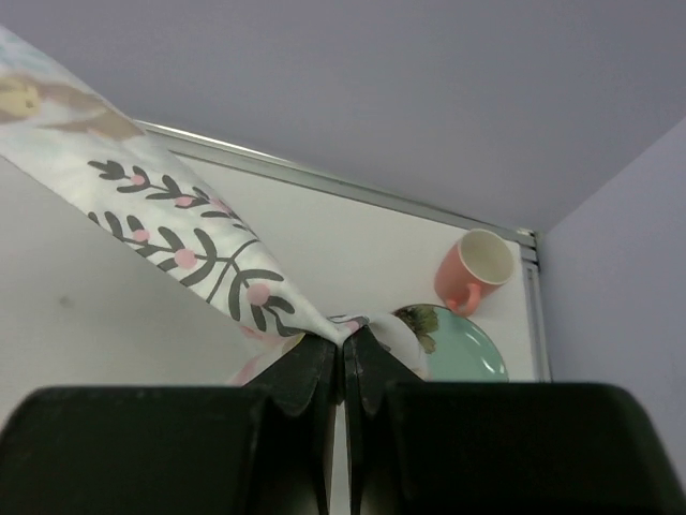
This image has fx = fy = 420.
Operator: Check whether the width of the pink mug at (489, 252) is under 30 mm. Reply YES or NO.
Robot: NO.
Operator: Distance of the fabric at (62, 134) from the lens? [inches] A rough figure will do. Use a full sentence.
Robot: The fabric at (62, 134) sits 6 in from the camera.
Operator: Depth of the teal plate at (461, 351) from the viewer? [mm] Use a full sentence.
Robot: The range from the camera to the teal plate at (461, 351) is 579 mm.
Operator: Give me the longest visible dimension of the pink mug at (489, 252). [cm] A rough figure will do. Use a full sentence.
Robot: The object referred to as the pink mug at (489, 252) is roughly 12 cm long.
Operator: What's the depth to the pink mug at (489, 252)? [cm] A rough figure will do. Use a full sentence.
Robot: Along the camera's viewing axis, the pink mug at (489, 252) is 58 cm out.
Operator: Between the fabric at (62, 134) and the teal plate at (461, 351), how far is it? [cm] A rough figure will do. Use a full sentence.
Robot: The distance from the teal plate at (461, 351) to the fabric at (62, 134) is 54 cm.
